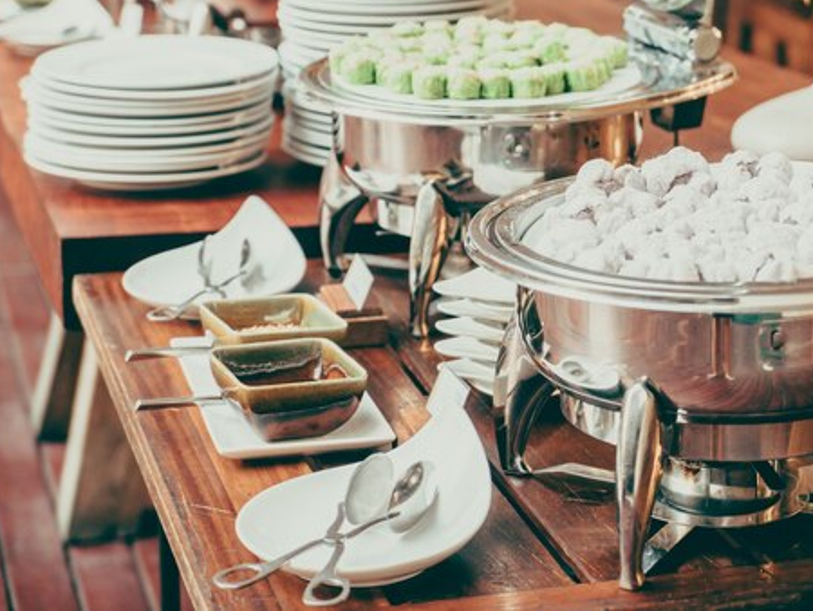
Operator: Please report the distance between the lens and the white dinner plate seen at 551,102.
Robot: 2.50 meters
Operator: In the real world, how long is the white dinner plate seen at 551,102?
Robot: 0.31 meters
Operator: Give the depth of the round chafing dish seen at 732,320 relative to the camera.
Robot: 1.89 meters
